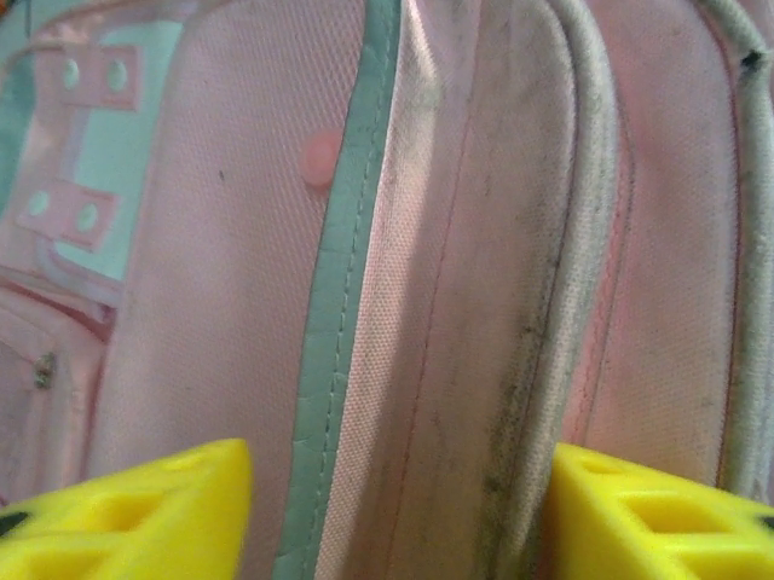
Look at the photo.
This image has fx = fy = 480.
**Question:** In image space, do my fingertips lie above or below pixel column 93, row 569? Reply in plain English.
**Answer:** In the 2D image, the fingertips are above pixel column 93, row 569.

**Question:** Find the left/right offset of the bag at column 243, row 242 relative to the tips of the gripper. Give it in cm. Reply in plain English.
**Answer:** Taken left-right from the claw, the bag at column 243, row 242 is located 4.3 centimeters to the left.

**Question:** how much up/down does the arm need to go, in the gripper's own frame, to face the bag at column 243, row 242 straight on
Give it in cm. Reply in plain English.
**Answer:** Seen from the wrist camera, the bag at column 243, row 242 sits off the gripper axis vertically, at 2.4 centimeters up.

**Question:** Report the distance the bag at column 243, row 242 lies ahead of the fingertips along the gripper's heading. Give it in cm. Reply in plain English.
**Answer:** Measured along the approach axis, the fingertips are short of the bag at column 243, row 242 by 6.2 centimeters.

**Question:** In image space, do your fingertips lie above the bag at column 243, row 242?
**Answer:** No.

